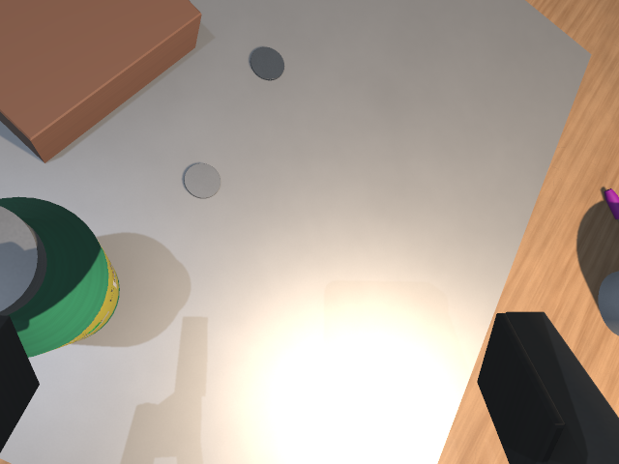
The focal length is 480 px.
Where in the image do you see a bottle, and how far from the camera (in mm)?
[10,270], 119 mm

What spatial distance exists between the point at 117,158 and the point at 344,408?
8.40 inches

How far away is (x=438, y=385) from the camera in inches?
13.14

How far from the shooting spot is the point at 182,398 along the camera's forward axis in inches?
10.92

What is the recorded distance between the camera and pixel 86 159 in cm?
28.2

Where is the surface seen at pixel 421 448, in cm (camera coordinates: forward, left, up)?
(32.2, -7.5, -14.6)

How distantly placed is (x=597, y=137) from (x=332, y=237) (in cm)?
27.7

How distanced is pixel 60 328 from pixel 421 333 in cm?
24.5

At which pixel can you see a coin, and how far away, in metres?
[267, 63], 0.330 metres

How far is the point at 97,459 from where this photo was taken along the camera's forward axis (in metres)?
0.258

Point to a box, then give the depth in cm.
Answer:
(52, 56), 24.8 cm

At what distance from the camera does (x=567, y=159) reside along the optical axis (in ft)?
1.354

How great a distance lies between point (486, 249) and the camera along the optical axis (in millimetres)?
367

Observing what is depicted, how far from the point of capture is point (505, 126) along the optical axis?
1.294 feet

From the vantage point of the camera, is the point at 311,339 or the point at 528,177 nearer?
the point at 311,339

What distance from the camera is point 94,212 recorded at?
27.9 centimetres

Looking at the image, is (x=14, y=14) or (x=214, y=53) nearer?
(x=14, y=14)

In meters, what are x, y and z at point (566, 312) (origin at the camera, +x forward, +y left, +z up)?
(0.384, -0.205, -0.065)

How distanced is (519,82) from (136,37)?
0.311 metres
